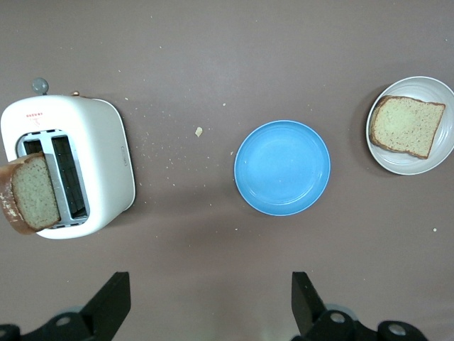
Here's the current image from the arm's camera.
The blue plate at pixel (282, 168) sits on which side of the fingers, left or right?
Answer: right
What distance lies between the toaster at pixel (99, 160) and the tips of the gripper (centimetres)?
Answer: 33.7 cm
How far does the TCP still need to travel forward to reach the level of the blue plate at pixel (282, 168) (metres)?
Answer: 0.420 m
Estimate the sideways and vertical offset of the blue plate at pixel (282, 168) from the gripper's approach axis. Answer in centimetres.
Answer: right: 12.2 cm; up: 3.7 cm
